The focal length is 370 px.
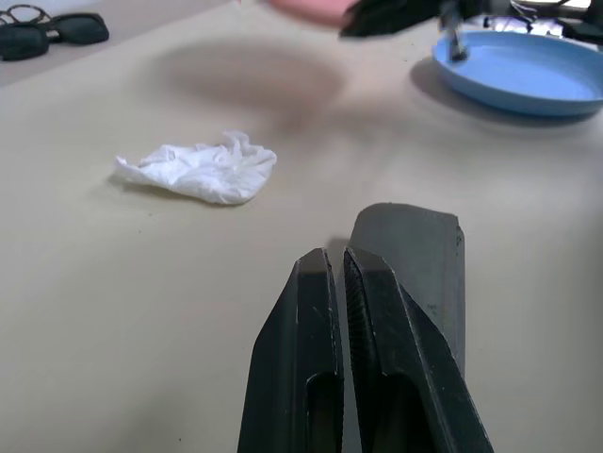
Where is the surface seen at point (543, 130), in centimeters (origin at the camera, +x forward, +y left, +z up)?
(31.5, -20.7, 8.4)

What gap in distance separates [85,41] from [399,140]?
42.8cm

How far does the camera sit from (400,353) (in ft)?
0.200

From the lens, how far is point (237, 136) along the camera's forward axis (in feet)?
0.951

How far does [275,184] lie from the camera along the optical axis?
0.263 m

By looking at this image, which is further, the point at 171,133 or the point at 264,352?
the point at 171,133

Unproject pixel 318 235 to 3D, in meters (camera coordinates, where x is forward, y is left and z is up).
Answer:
(0.226, -0.011, -0.004)

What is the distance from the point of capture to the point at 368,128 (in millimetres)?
319

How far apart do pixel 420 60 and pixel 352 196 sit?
0.874 ft

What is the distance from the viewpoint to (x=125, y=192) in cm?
25.7

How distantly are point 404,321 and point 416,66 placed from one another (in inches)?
16.45

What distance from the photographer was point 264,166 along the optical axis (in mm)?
264

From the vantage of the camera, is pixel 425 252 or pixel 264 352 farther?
pixel 425 252

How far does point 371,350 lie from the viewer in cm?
6.3

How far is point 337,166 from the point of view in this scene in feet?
0.915

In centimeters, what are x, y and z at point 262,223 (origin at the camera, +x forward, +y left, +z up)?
(23.4, 2.4, 0.3)

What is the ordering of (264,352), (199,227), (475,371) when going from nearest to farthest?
1. (264,352)
2. (475,371)
3. (199,227)

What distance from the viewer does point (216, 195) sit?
0.246 metres

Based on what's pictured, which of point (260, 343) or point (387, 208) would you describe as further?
point (387, 208)

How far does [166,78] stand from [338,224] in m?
0.280

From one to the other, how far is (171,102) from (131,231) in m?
0.175

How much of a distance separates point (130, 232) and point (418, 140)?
229 millimetres

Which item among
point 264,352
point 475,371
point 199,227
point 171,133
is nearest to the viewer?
point 264,352
